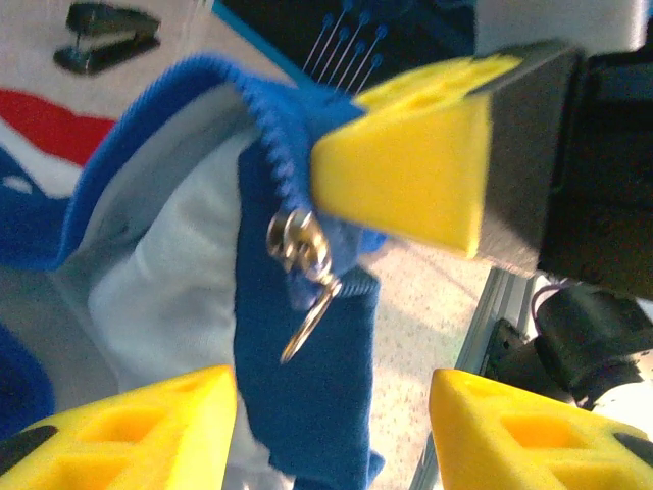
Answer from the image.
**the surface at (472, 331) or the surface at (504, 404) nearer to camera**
surface at (504, 404)

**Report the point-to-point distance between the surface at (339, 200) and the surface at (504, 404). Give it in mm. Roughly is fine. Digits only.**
51

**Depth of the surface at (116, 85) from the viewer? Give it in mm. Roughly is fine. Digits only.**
428

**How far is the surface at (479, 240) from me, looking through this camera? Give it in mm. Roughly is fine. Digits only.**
90

